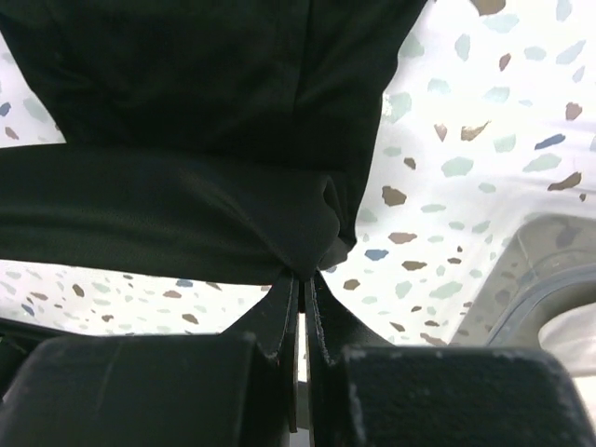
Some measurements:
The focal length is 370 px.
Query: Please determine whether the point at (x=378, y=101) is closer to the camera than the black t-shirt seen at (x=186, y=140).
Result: Yes
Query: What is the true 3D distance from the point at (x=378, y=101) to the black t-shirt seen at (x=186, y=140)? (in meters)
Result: Roughly 0.131 m
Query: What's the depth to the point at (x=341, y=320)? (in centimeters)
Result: Roughly 8.8 cm
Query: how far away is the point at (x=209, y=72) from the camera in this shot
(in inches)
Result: Roughly 8.7 in
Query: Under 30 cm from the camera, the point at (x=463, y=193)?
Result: Yes
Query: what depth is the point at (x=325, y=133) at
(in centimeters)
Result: Roughly 23.2 cm
